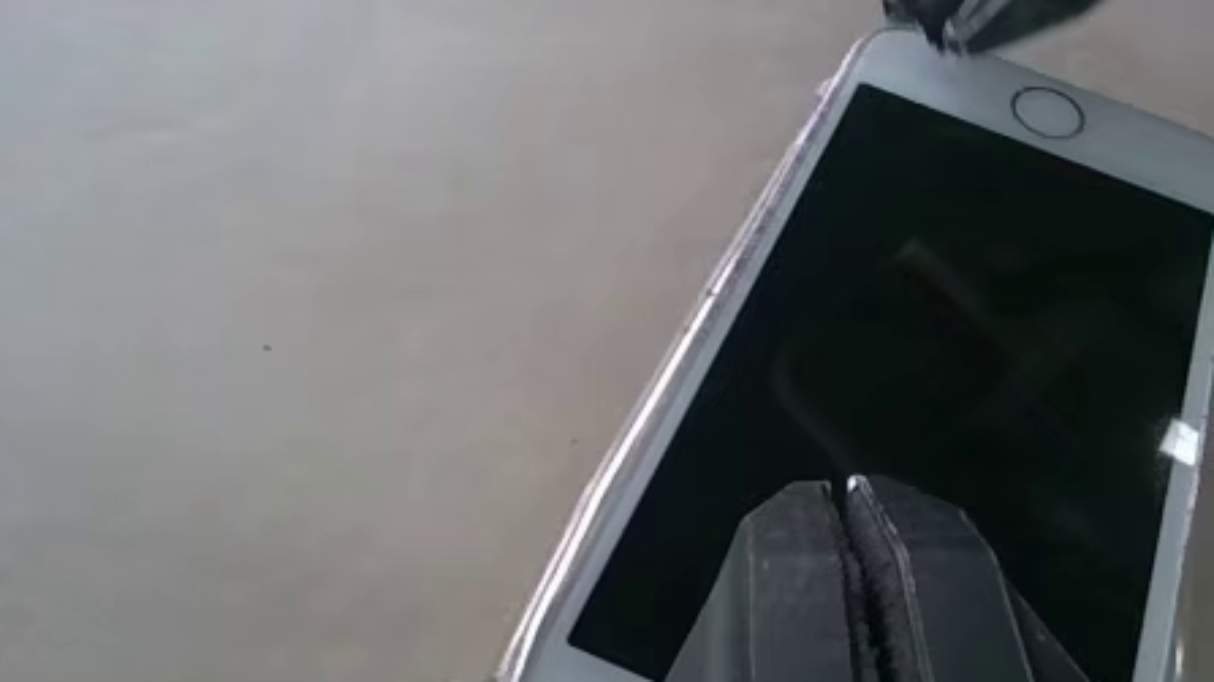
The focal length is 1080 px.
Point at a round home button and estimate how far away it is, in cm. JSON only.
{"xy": [1052, 112], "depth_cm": 15.7}
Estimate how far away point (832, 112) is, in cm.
15.2
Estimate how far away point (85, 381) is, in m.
0.118
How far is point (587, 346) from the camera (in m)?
0.132
